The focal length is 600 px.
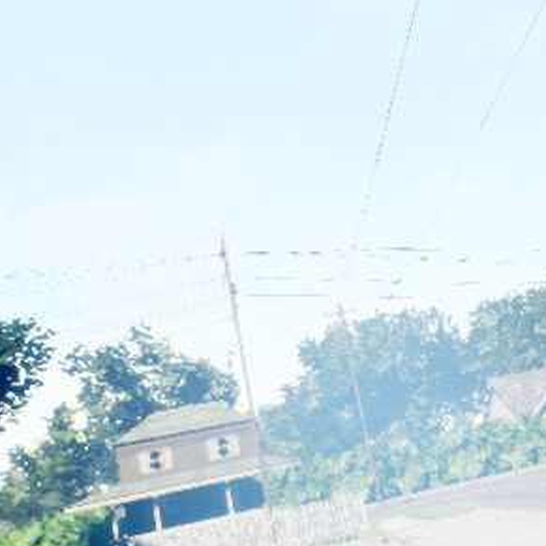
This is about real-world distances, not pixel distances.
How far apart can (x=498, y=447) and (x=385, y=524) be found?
20.2 m

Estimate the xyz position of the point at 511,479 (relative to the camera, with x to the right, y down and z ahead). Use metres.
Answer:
(11.96, 10.53, 27.41)

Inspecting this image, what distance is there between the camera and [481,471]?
34.5 meters

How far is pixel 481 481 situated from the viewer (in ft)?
101

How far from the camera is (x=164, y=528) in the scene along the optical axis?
44843 millimetres

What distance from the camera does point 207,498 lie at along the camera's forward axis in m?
45.6

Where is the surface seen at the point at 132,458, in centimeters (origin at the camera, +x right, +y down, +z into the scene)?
(-1024, 1456, 4671)

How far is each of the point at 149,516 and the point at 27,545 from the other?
44.8 ft

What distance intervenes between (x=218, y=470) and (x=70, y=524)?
1341 cm

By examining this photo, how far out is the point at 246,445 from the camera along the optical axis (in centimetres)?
4701

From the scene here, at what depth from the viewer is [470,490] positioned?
26.2 meters

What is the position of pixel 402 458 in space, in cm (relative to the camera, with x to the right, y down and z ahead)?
(798, 1163, 3482)

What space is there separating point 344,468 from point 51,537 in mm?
16034

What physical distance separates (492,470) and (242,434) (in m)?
20.4

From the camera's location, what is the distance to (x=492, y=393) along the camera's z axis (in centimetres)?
5201

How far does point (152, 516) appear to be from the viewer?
45.1 m

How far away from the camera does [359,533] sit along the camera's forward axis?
18420 millimetres
